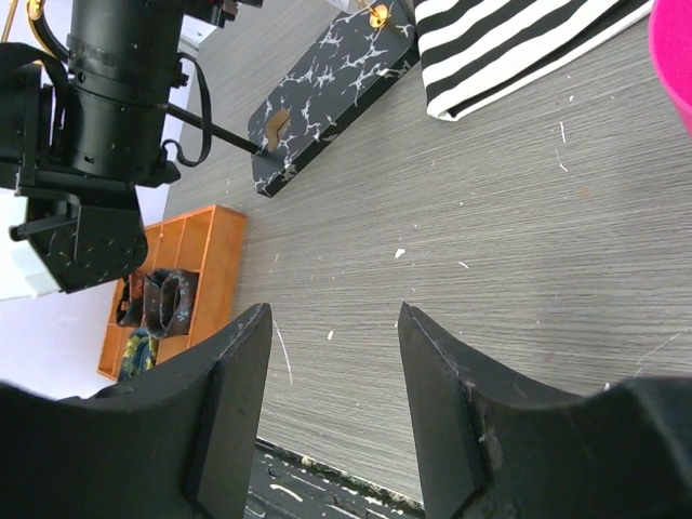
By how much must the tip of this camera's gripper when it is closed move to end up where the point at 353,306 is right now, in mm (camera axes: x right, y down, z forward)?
(14, 21, 249)

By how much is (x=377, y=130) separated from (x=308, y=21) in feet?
0.868

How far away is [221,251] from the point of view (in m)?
0.550

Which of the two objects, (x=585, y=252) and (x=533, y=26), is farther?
(x=533, y=26)

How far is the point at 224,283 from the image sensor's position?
0.550 m

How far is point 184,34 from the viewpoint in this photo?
89.6 cm

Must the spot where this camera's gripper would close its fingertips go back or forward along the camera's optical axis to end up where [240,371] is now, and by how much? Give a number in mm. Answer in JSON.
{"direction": "back", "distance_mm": 44}

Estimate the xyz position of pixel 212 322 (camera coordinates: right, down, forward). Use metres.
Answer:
(-0.162, 0.074, 0.537)

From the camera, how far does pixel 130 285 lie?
0.643 m

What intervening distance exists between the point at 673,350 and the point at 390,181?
0.251m

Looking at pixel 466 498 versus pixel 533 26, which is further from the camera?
pixel 533 26

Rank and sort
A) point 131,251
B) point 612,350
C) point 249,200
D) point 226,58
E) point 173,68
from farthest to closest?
point 226,58 > point 249,200 > point 131,251 > point 173,68 > point 612,350

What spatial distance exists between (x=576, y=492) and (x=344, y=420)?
13.67 inches

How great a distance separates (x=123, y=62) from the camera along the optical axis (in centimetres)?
23.8

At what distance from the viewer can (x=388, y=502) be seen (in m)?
0.324

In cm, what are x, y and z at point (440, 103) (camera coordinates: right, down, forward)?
(8.4, -13.5, 35.4)

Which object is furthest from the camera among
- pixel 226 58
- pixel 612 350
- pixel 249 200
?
pixel 226 58

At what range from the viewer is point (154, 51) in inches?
9.59

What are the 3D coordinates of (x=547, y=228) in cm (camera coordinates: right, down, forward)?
(13.9, -2.4, 28.4)

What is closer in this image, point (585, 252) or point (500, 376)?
point (500, 376)

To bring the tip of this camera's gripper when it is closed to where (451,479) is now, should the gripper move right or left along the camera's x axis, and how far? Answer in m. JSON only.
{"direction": "right", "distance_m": 0.024}

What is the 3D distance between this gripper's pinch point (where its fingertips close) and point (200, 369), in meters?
0.067

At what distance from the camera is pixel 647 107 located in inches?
10.10

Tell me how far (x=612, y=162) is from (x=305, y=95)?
0.349 metres

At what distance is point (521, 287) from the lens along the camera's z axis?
0.288 meters

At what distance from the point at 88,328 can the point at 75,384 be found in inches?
3.87

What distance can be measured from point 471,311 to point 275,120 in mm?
368
